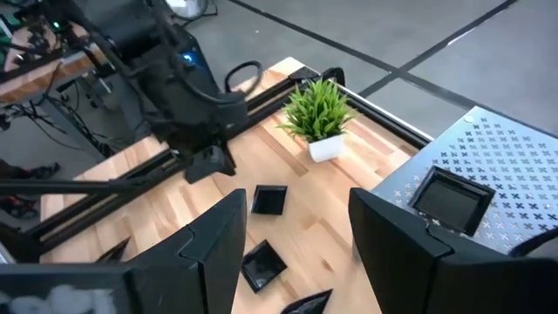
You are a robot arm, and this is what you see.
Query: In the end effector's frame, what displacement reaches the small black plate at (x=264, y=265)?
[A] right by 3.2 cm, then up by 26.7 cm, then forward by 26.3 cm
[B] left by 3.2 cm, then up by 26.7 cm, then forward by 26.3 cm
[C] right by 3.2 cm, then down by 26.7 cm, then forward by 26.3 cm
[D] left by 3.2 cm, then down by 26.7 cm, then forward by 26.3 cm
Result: [D]
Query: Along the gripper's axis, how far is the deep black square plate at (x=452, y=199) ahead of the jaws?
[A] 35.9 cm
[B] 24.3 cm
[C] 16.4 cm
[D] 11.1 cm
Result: [C]
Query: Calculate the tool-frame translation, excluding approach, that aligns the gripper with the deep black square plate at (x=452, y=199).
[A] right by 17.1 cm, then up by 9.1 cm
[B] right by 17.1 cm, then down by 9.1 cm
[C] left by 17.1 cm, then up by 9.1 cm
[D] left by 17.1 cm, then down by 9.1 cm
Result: [B]
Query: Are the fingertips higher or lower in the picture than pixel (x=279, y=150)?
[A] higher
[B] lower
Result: [B]
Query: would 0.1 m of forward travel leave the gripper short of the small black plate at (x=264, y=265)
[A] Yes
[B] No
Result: [A]
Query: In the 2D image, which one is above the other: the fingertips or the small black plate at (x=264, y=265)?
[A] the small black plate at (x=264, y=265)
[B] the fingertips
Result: [B]
